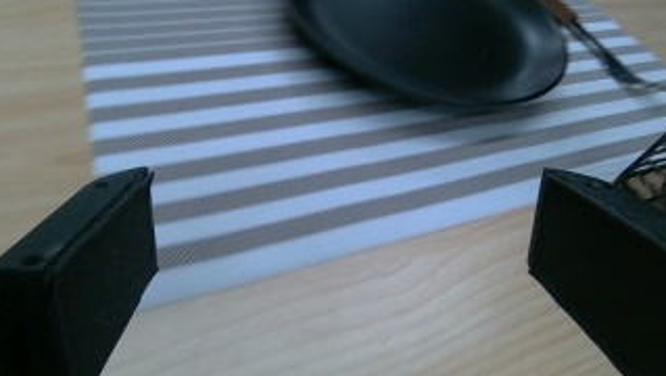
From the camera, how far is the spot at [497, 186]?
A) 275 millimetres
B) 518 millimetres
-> A
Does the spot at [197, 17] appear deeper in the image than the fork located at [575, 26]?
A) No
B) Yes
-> A
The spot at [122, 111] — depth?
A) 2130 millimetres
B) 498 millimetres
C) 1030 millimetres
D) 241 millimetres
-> D
